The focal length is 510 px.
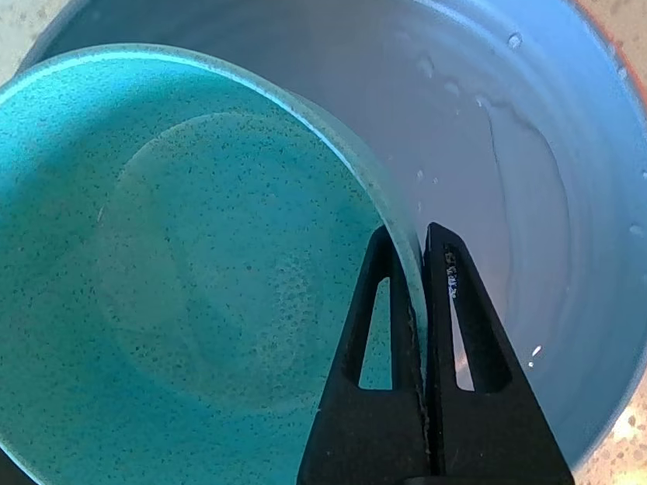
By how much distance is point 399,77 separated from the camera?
0.541 feet

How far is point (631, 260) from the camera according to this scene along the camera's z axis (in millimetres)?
159

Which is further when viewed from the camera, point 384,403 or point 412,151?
point 412,151

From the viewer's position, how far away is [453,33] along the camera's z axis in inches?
6.23

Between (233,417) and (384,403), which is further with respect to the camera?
(233,417)

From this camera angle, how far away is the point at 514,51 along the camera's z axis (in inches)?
6.05

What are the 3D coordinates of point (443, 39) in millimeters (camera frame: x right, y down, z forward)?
(38, -64, 159)

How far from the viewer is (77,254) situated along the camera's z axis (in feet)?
0.54

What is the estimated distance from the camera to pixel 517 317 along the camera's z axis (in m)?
0.17

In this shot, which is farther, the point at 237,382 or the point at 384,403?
the point at 237,382

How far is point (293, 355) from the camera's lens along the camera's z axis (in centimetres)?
17.2

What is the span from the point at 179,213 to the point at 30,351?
0.06m

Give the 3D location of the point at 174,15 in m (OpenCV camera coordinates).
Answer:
(-0.045, -0.069, 0.159)

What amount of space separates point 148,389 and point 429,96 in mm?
133

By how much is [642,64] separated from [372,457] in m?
0.17

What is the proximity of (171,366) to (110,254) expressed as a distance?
0.138ft

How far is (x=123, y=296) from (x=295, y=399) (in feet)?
0.22

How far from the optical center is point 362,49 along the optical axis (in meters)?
0.17

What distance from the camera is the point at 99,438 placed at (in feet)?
0.51

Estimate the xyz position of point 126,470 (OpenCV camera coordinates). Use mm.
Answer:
(-59, 69, 153)

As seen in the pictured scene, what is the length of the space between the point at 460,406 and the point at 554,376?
108mm
